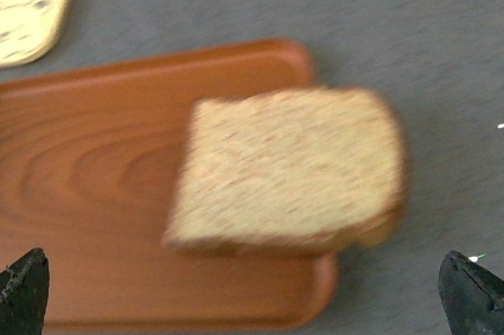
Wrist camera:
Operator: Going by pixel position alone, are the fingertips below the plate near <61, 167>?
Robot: yes
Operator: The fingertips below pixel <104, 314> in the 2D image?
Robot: no
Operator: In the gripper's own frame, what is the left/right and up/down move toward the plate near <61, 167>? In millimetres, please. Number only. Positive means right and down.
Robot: [-123, 123]
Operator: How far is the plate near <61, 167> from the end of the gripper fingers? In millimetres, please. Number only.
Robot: 298
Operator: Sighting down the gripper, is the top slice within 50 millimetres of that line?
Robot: no
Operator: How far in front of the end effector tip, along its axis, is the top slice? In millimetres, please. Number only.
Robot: 171
